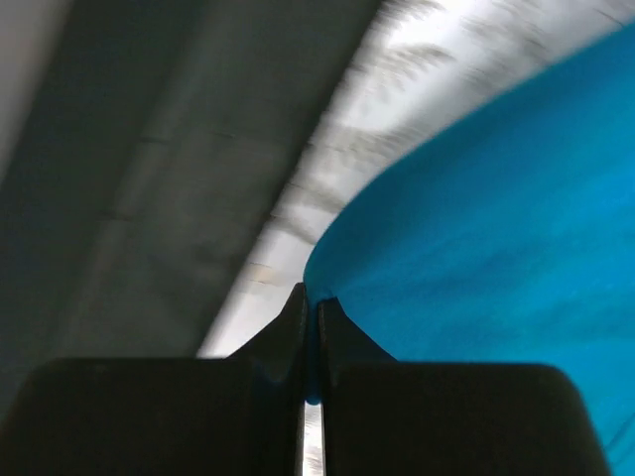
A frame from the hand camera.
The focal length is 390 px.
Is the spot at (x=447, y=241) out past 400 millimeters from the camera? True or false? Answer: false
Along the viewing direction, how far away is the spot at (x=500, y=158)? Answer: 159 millimeters
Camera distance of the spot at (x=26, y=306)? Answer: 186 millimeters
